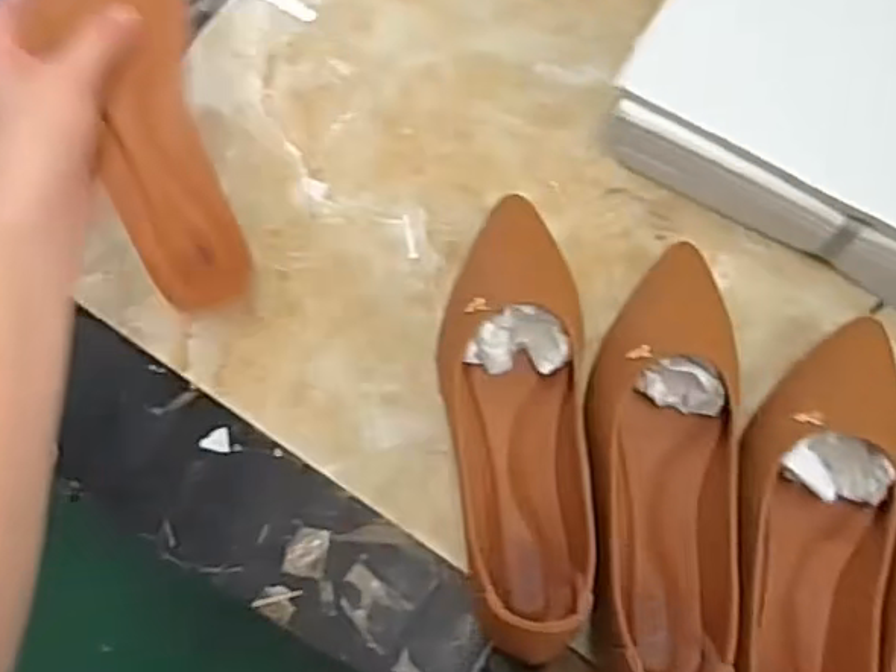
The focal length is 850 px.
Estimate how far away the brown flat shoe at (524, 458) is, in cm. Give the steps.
Edges: (502, 199), (527, 664)
Actual size parallel to the image plane ≈ 26.8 cm
Size in pixels = √((527 - 502)² + (664 - 199)²) = 466 px
Depth = focal length × actual size / size in pixels = 850 × 26.8 / 466 = 48.9 cm
